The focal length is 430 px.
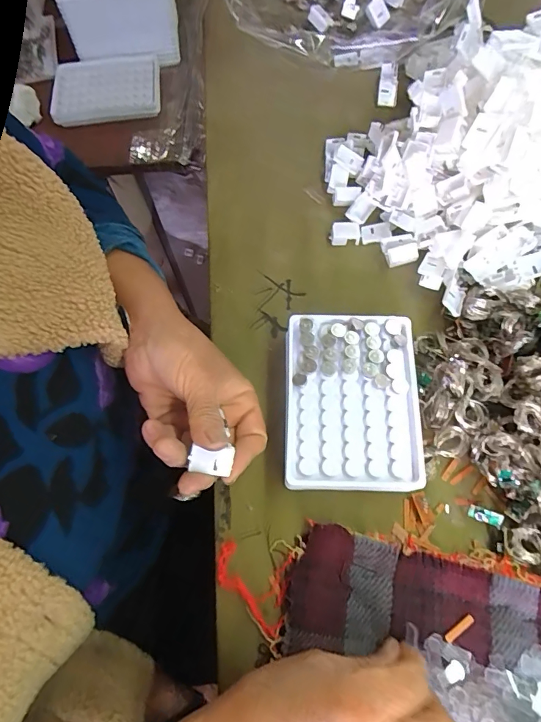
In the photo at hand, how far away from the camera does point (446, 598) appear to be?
28.1 centimetres

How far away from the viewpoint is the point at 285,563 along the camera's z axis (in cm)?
30.2

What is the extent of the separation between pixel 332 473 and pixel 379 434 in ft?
0.14

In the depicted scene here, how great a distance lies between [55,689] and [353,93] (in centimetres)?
63.6

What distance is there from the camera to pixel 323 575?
11.30 inches

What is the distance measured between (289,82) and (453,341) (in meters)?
0.36

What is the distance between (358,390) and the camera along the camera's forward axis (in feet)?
1.06

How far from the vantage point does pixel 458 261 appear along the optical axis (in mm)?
365

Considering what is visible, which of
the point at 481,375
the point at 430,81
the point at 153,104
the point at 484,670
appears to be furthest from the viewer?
the point at 153,104

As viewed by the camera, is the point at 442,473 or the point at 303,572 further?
the point at 442,473

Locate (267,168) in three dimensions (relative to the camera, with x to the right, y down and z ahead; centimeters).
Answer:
(-0.3, -20.0, 45.1)

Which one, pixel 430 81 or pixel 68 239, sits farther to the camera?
pixel 430 81

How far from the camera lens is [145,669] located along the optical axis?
15.68 inches

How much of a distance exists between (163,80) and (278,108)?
0.605 feet

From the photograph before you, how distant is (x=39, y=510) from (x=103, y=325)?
120 millimetres

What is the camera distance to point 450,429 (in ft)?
1.05

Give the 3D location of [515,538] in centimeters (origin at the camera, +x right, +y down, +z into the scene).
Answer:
(16.5, 12.0, 29.2)

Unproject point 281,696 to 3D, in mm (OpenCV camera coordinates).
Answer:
(6, 172, 223)

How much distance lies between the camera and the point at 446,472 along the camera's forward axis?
1.063ft

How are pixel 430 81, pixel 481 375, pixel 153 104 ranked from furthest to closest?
pixel 153 104 > pixel 430 81 > pixel 481 375

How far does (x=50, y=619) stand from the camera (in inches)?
10.06

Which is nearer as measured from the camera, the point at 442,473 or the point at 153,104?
the point at 442,473
